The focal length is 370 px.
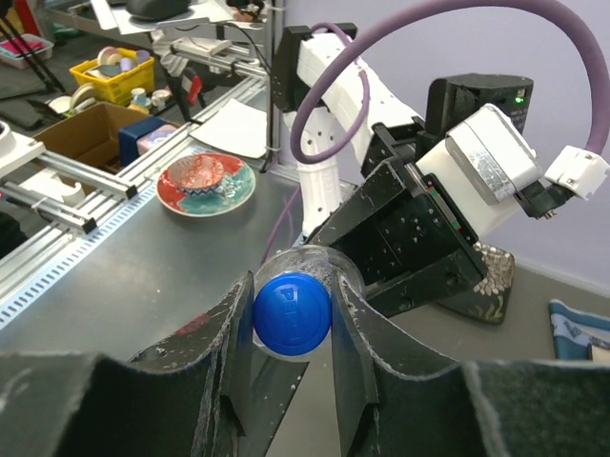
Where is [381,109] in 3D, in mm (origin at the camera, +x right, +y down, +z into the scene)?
(76, -121, 369)

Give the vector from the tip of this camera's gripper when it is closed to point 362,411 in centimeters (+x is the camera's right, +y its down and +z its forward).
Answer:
(1.6, 1.8, -7.0)

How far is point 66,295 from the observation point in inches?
25.53

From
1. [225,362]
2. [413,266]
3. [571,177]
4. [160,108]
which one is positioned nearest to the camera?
[225,362]

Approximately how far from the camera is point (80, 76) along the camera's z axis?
2.38 m

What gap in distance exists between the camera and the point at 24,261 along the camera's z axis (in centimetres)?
69.0

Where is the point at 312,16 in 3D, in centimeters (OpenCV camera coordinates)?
(1.4, -40.1, 69.1)

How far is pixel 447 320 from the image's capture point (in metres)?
0.67

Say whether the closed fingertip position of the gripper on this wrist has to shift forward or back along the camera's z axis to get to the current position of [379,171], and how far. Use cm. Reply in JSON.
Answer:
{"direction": "forward", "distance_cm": 6.9}

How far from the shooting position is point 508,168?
169mm

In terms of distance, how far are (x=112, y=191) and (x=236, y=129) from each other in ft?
1.19

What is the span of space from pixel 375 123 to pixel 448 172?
162 millimetres

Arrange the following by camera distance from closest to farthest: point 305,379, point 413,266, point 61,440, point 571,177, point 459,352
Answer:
point 61,440 < point 571,177 < point 413,266 < point 305,379 < point 459,352

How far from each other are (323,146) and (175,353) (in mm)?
489

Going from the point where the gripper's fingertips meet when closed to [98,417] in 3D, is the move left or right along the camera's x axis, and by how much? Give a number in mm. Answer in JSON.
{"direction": "left", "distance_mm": 18}

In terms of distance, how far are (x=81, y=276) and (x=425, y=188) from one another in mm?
670

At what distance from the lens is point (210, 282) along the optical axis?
0.69 m

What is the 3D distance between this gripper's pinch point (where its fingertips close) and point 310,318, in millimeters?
19

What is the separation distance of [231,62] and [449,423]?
4.701 feet

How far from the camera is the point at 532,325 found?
26.40 inches

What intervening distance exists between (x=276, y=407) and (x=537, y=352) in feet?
1.48

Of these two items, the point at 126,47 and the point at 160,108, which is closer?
the point at 160,108

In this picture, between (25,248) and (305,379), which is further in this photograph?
(25,248)

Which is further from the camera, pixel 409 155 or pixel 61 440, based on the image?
pixel 409 155

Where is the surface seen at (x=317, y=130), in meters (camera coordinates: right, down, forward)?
(0.018, -0.142, 0.527)

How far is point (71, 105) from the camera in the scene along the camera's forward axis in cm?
225.5

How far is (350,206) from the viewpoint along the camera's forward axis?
0.23 metres
